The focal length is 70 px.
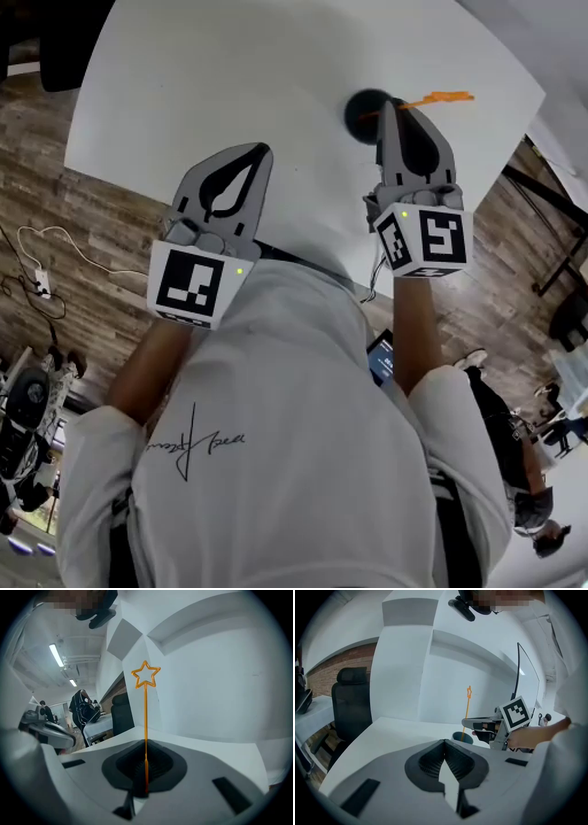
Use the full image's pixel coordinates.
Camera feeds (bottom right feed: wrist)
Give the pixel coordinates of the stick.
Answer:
(467, 713)

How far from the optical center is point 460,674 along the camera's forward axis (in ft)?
2.087

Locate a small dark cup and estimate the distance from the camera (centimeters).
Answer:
[459,737], 25.5 centimeters

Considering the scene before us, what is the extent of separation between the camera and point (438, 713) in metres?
0.710

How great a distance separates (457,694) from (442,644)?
51.3 centimetres

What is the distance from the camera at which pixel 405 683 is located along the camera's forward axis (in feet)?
1.331

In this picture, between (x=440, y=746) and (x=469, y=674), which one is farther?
(x=469, y=674)

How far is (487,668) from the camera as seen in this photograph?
0.660 metres

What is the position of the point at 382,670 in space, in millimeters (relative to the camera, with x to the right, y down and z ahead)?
(-409, -247, 349)

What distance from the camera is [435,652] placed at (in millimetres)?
538

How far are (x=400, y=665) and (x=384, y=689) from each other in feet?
0.651

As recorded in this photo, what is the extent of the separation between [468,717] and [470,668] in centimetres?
54.5

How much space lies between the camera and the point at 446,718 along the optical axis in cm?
74.3

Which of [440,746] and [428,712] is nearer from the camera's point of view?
[440,746]

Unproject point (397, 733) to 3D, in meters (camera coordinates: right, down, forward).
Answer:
(-0.246, 0.147, 0.329)

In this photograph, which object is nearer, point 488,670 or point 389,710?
point 389,710

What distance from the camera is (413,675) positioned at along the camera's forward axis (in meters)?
0.400

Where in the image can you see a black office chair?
(352, 709)

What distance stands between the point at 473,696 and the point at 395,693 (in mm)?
740

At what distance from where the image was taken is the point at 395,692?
40.7 cm
